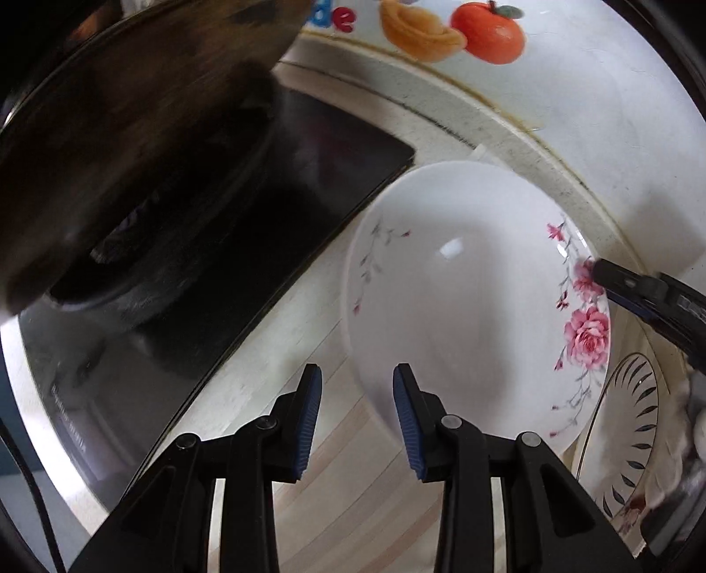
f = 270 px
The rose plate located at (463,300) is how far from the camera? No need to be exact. 7 in
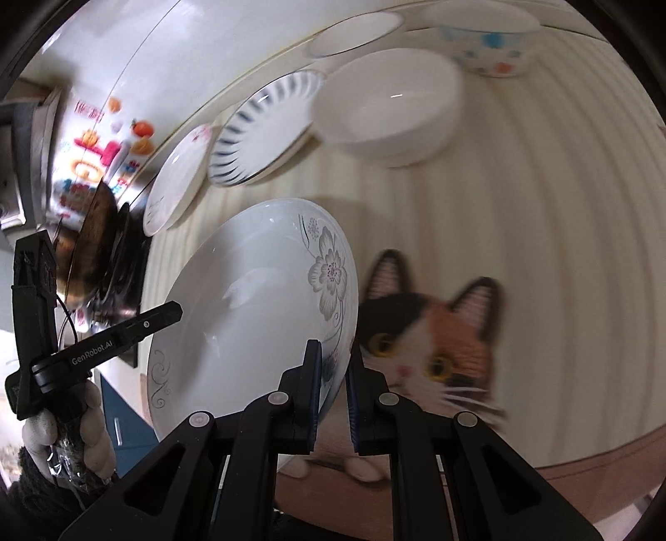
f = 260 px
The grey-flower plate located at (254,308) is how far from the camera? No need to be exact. 7 in
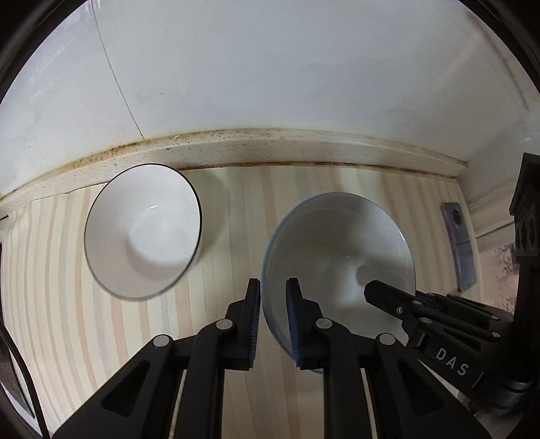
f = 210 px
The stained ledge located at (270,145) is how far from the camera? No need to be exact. 9 in
